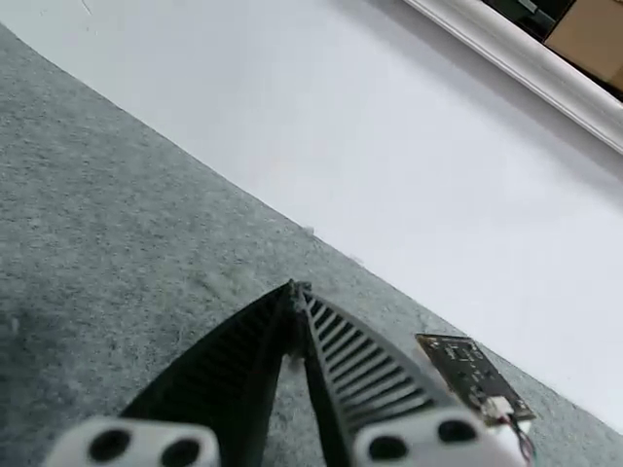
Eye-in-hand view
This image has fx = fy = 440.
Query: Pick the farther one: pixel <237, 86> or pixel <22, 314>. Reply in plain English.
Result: Pixel <237, 86> is the more distant one.
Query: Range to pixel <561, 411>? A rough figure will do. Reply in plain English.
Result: I'd estimate 481 millimetres.
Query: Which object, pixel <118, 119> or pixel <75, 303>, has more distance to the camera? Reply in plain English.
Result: Pixel <118, 119> is further away.
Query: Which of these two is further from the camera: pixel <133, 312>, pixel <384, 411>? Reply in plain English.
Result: Pixel <133, 312> is further.
